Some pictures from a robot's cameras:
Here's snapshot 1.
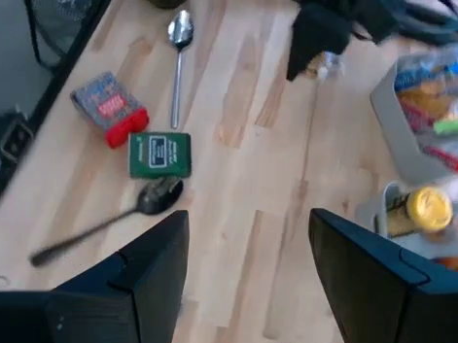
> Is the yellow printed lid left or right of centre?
right
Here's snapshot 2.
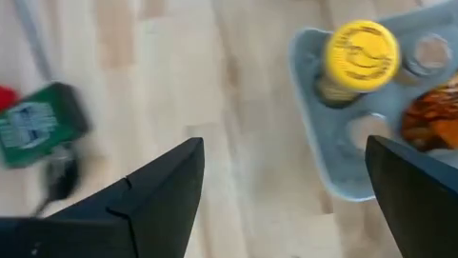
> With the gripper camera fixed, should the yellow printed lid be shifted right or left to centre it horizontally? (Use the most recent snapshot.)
left
